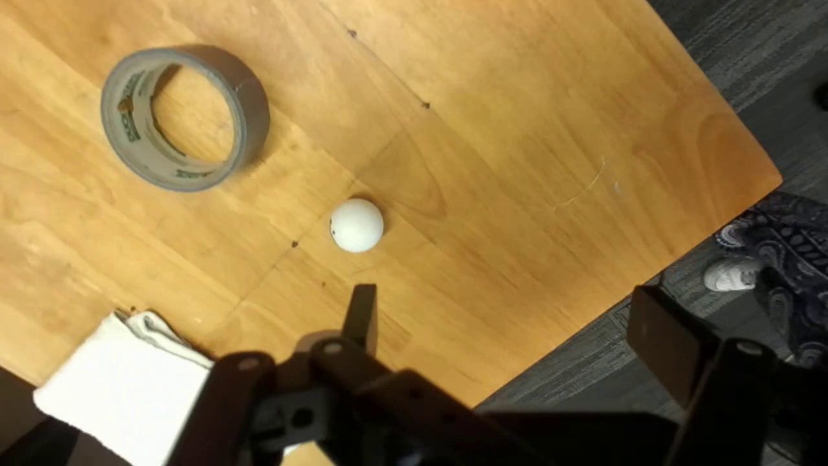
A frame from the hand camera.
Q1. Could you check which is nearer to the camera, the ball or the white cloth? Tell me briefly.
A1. It looks like the ball is nearer.

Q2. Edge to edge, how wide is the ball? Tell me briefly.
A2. Maybe 0.038 meters.

